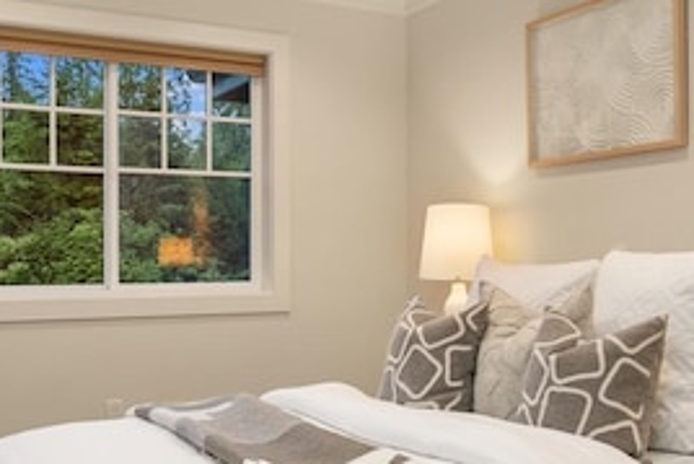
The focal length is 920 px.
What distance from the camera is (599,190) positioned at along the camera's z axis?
3830 millimetres

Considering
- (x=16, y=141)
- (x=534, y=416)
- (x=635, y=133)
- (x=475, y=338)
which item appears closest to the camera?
(x=534, y=416)

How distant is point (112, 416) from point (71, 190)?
1.09 m

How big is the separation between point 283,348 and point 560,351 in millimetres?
2346

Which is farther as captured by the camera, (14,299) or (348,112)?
(348,112)

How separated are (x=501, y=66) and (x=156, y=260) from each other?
1935 mm

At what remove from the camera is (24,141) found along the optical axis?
439 cm

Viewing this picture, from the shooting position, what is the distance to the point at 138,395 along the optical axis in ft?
14.4

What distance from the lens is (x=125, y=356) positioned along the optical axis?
172 inches

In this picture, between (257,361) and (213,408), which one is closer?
(213,408)

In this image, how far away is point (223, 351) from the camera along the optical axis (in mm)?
4607

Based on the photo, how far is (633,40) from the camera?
11.9 ft

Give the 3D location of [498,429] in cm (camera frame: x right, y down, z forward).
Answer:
(39, 51, 235)

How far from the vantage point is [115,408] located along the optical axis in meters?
4.31

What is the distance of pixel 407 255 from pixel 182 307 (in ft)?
4.30

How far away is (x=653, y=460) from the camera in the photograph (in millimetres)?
2490

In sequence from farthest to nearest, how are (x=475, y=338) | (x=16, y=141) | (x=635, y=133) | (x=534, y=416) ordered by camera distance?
(x=16, y=141)
(x=635, y=133)
(x=475, y=338)
(x=534, y=416)

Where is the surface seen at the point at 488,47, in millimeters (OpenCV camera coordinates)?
(679, -873, 4495)

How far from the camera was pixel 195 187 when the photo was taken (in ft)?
15.6

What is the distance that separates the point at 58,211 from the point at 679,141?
9.19ft

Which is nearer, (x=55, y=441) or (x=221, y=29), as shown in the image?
(x=55, y=441)

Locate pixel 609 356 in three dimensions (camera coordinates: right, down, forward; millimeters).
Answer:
(722, 344, 2498)

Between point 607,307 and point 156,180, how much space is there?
8.35ft
